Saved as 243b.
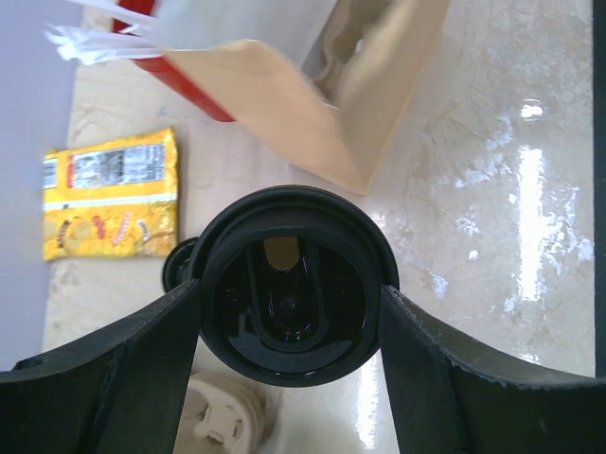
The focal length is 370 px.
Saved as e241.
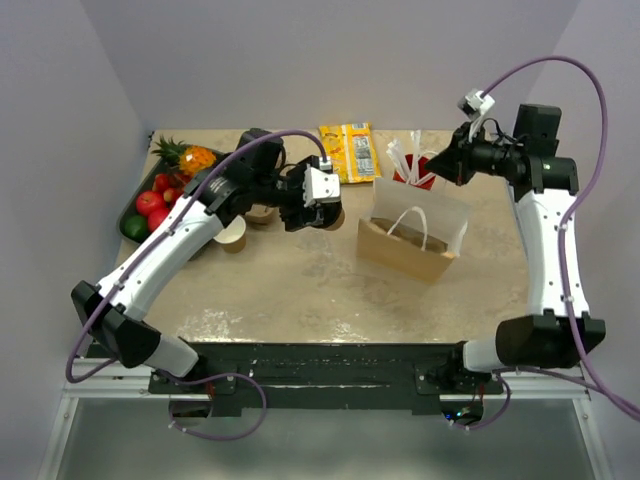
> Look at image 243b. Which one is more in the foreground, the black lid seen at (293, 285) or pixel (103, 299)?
The black lid seen at (293, 285)
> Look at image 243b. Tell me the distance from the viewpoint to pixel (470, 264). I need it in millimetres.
Approximately 385 mm
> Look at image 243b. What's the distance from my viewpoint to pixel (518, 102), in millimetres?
Approximately 387 mm
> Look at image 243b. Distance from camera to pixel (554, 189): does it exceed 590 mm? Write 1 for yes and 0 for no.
0
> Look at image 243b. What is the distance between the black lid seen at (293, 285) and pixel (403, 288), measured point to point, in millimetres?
Approximately 283 mm
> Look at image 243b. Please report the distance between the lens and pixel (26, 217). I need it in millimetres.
Approximately 525 mm
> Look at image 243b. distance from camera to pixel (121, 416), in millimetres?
Approximately 82 mm
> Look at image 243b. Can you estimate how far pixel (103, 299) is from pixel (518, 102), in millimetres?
Approximately 583 mm
